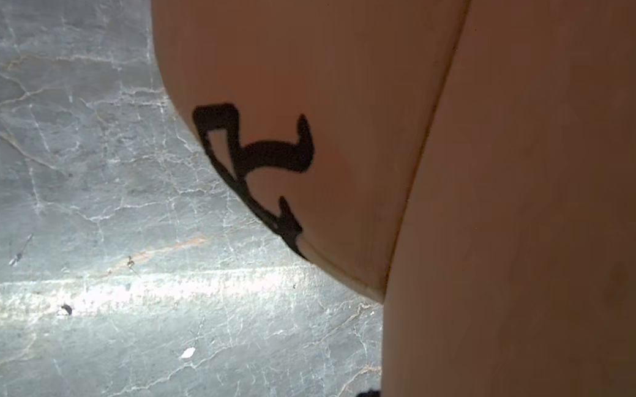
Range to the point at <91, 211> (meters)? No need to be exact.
0.26
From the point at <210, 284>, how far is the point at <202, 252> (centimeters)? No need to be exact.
2
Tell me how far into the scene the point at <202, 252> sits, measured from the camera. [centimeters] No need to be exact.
29
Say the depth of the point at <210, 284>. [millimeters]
303
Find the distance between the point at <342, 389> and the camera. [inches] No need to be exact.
15
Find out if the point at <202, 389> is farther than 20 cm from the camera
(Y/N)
Y
